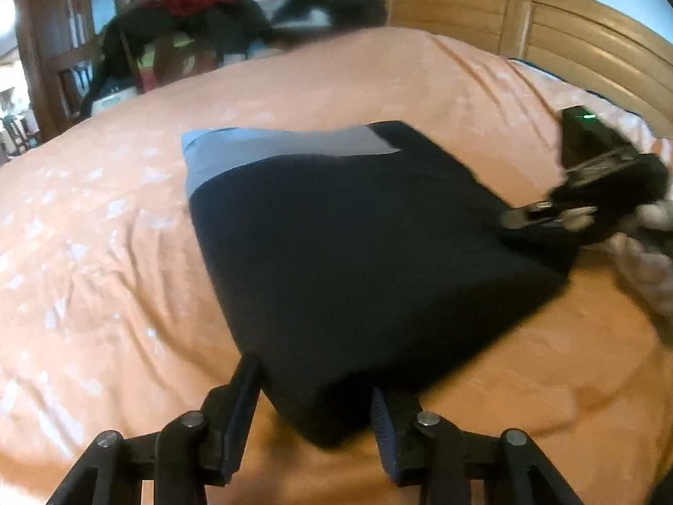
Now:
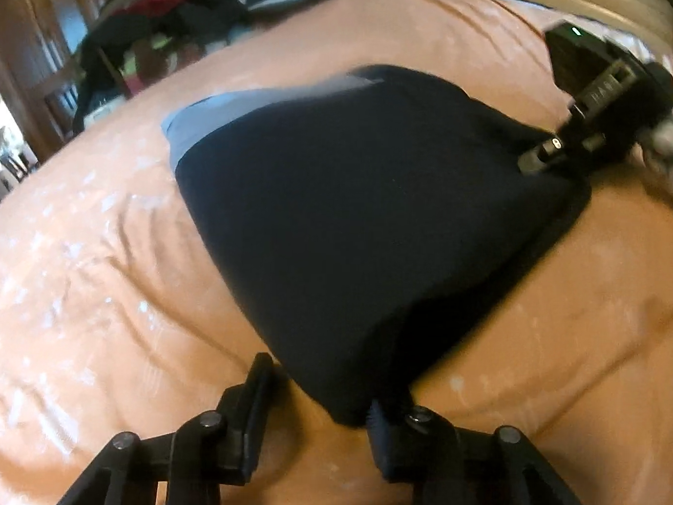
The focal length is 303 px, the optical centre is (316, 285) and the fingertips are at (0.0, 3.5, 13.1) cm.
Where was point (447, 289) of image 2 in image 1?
[418, 352]
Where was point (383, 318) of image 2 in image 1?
[362, 365]
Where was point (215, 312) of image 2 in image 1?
[217, 347]
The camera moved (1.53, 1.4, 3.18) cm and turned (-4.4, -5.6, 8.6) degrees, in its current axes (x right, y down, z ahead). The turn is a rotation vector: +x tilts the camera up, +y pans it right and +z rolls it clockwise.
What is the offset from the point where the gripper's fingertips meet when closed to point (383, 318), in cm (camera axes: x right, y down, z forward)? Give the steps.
In image 1: (362, 365)
Lens distortion: too large to triangulate
Estimated depth ≈ 11.8 cm
Right of the camera = (x − centre x) × depth / focal length = (383 − 316) × 11.8 / 303 = 2.6 cm
Down from the camera = (y − centre y) × depth / focal length = (318 − 285) × 11.8 / 303 = 1.3 cm
From the fingertips = (right, down, depth) − fingertips = (2.6, 1.3, 11.8) − (0.0, 3.5, 13.1) = (2.6, -2.2, -1.3) cm
If I closed now, would that point be between the fingertips? no
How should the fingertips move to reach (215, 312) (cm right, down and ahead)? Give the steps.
In image 1: (217, 347)
Lens distortion: small
With the camera's turn undone = (217, 347) rotated by (4.4, 5.6, -8.6) degrees = (258, 333)
Shift in x = 258 − 215 = 43 px
Pixels from centre = 258 − 316 = -58 px
Depth = (focal length × move right − pixels from centre × move ahead) / shift = (303 × 1.53 − (-58) × 3.18) / 43 = (463.59 − (-184.44)) / 43 = 648.03 / 43 = 15.1 cm
Right of the camera ≈ -5.3 cm
Down from the camera ≈ 1.4 cm
From the fingertips = (right, down, depth) − fingertips = (-5.3, 1.4, 15.1) − (0.0, 3.5, 13.1) = (-5.3, -2.1, 2.0) cm
If I closed now, would that point be between the fingertips? no
